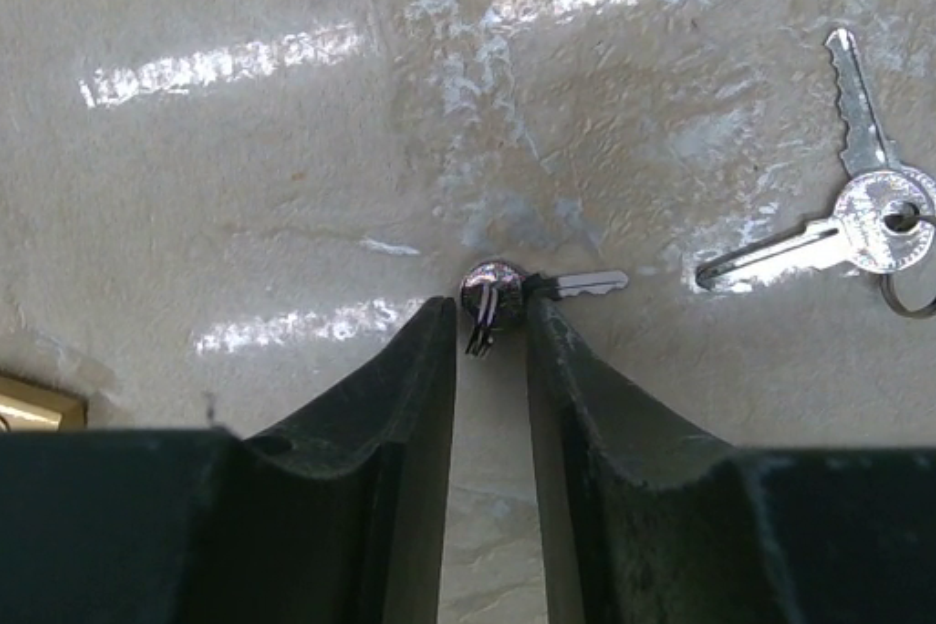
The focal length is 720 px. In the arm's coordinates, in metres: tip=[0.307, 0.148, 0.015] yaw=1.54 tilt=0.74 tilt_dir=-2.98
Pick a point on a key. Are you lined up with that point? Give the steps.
Key: at (515, 281)
Where the gripper would land if lowered vertically: (491, 311)
Error right in the picture: about 0.005 m
Error up in the picture: about 0.006 m
Picture right, in the arm's axes = (cos(yaw), sin(yaw)) = (cos(1.54), sin(1.54)) = (0.031, 1.000)
Picture up, in the arm's axes = (-sin(yaw), cos(yaw)) = (-1.000, 0.031)
Move = error right * picture right + error up * picture up = 0.005 * (0.031, 1.000) + 0.006 * (-1.000, 0.031) = (-0.006, 0.005) m
Goal = tip + move = (0.307, 0.148) + (-0.006, 0.005) = (0.301, 0.153) m
Distance to move = sqrt((-0.006)^2 + 0.005^2) = 0.008 m
Lined up (within 0.02 m)? 0.008 < 0.02, so yes
